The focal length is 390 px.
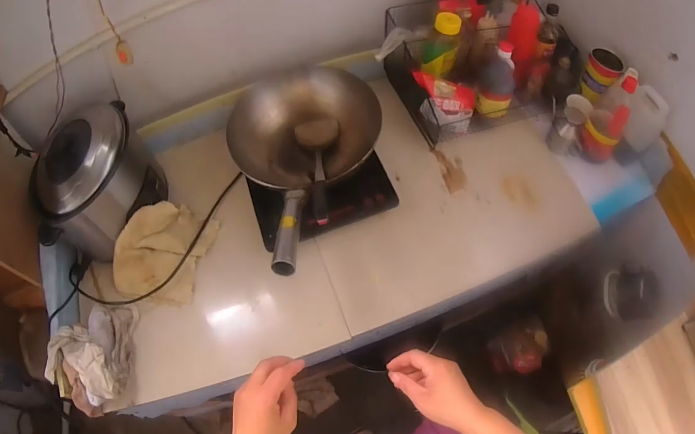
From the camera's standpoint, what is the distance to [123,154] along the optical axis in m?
0.649

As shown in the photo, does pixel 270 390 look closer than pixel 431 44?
Yes

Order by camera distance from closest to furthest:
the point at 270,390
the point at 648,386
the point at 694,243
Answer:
the point at 270,390 → the point at 648,386 → the point at 694,243

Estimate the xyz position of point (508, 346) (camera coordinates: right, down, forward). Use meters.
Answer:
(0.448, 0.369, 0.987)

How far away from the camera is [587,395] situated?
1.696 ft

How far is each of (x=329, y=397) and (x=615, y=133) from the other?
1.159 m

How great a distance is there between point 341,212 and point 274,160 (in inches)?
7.84

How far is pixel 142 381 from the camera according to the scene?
0.649 m

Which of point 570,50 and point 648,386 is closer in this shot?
point 648,386

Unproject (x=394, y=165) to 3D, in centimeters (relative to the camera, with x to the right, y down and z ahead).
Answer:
(10.2, -11.2, 84.0)

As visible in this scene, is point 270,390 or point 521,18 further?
point 521,18

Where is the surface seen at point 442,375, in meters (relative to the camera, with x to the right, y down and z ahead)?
(0.100, 0.172, 0.388)

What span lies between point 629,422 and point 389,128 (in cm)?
79.8

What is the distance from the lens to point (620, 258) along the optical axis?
0.849 metres

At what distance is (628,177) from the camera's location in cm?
78.5

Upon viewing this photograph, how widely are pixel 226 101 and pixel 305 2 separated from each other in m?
0.292

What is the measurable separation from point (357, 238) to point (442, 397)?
0.428 m

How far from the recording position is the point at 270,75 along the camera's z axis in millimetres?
787

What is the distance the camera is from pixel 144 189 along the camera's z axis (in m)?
0.705

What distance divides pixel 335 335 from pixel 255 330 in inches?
5.98

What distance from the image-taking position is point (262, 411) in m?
0.366

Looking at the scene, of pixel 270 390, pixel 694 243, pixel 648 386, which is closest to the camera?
pixel 270 390

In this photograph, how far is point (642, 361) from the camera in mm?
516
